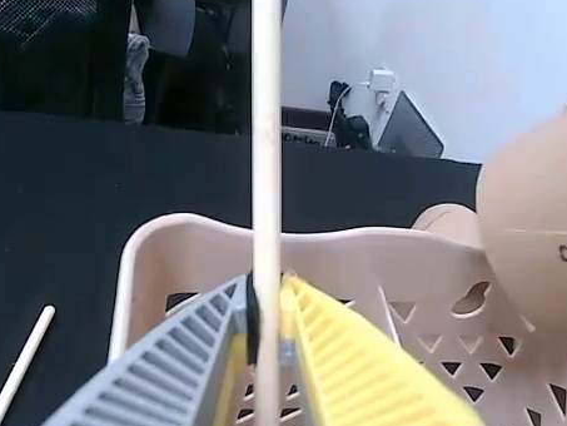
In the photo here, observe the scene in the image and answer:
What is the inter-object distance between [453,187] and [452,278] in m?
0.289

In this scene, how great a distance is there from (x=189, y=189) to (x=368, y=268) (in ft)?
0.756

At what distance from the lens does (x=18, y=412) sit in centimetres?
26.4

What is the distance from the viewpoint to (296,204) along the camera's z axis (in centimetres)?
42.3

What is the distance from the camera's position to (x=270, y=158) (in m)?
0.127

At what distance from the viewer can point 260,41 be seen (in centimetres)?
12.7

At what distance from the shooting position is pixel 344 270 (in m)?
0.198

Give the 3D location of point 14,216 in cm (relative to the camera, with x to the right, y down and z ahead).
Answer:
(-16.4, 0.2, 35.1)

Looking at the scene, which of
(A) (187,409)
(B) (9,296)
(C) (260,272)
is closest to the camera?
(A) (187,409)

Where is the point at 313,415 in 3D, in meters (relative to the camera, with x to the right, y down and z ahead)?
(0.005, 0.033, 0.096)

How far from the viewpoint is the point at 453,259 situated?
209 mm

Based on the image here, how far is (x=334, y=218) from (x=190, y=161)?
0.385 feet

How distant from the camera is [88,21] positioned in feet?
2.047

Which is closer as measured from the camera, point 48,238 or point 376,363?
point 376,363

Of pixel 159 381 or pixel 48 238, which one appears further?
pixel 48 238

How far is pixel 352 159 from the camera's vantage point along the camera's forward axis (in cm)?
48.4

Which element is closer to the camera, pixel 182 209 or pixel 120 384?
pixel 120 384

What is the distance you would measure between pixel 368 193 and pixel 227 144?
120mm

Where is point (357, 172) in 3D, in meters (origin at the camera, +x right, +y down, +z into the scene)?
(0.062, -0.034, 0.472)

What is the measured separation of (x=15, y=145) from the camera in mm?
398

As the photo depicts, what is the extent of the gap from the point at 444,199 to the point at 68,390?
1.049ft

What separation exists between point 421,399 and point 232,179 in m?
0.346

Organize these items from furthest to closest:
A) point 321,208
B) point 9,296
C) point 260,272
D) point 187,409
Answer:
point 321,208
point 9,296
point 260,272
point 187,409
